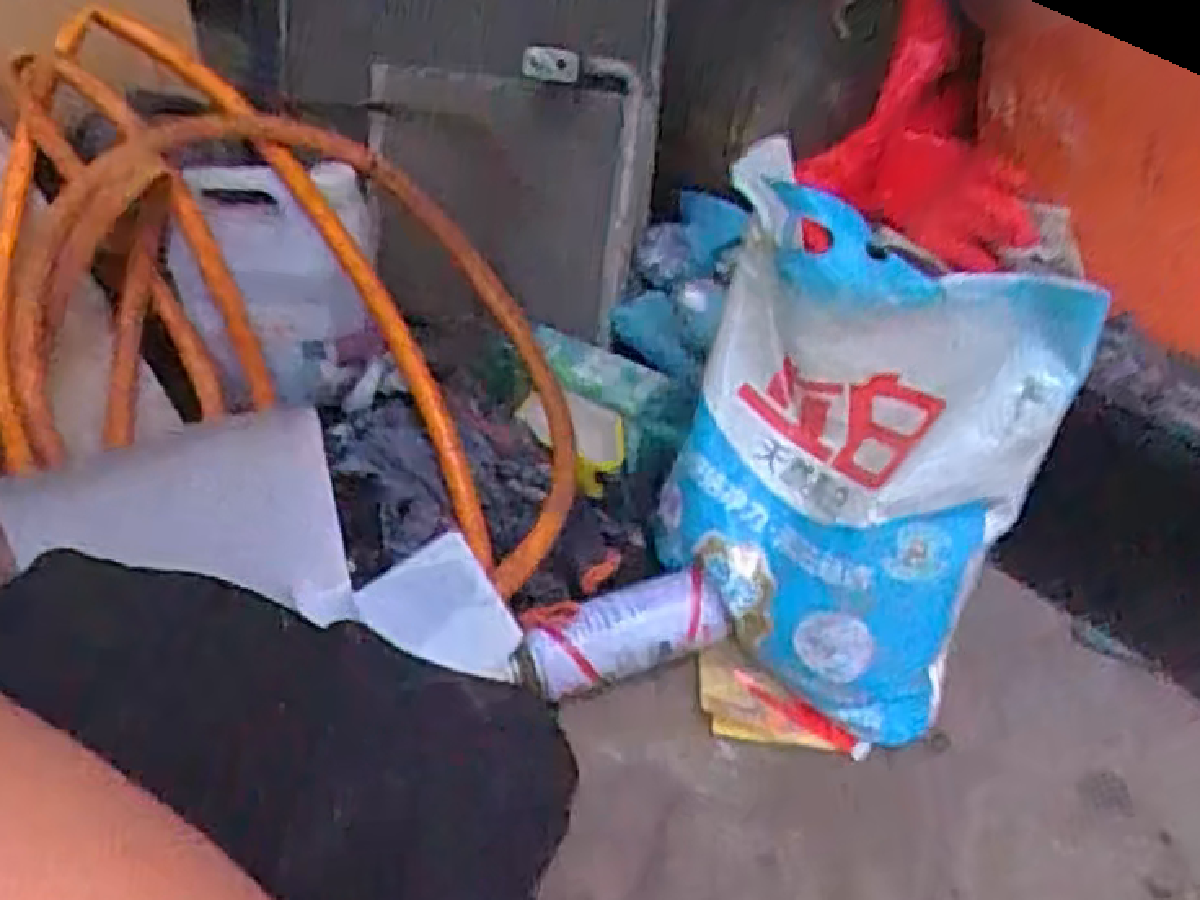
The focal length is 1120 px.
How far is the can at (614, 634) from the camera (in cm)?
84.9
